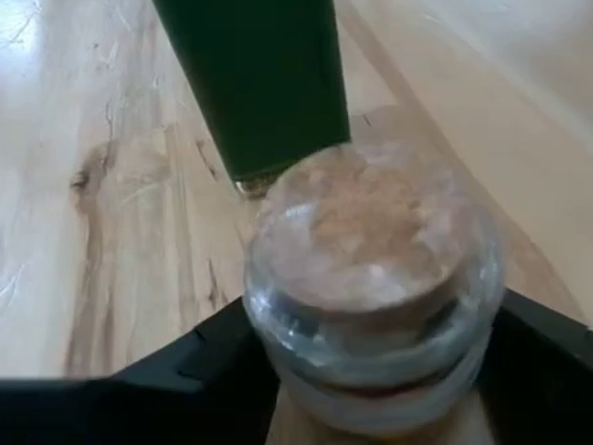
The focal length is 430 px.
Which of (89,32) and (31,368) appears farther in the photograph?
(89,32)

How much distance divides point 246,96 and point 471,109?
0.275 feet

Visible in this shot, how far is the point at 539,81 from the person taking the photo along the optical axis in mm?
155

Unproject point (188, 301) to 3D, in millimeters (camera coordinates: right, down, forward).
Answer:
(-31, 23, 128)

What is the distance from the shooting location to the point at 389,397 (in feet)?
0.239

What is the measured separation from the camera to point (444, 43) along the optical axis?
0.584 feet

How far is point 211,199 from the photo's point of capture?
154 mm

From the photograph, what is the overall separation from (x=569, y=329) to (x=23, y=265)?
16.1 centimetres

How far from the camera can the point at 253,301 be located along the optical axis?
0.280 ft

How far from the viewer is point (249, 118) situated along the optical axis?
4.85 inches

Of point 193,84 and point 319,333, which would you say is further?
point 193,84

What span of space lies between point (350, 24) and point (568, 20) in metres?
0.097

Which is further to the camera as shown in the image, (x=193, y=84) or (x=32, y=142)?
(x=32, y=142)

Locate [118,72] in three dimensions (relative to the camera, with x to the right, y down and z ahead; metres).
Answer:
(-0.091, -0.077, 0.230)

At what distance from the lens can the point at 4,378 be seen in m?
0.125

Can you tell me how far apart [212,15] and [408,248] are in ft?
0.237

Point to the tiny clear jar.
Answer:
(373, 272)

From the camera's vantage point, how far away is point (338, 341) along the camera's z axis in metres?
0.069
